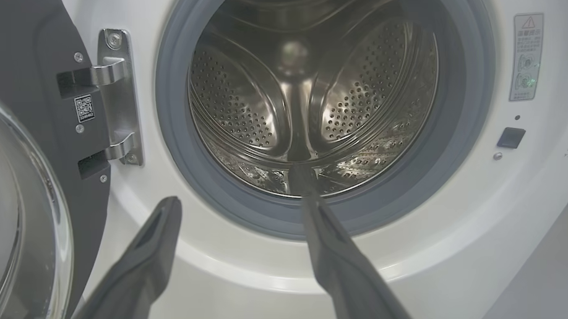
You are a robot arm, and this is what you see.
Depth-wise, which is further back, point (296, 60) or point (138, 74)?
Point (296, 60).
Need depth of point (515, 200) from the camera. Answer in centimetres. A rough figure will do. Don't use digits.
Thirty-five centimetres.
depth check: point (166, 306) vs point (109, 150), which is farther
Point (166, 306).
What's the camera's distance to point (360, 78)? Answer in centimetres. A rough figure will do. Don't use digits.
Fifty-nine centimetres.
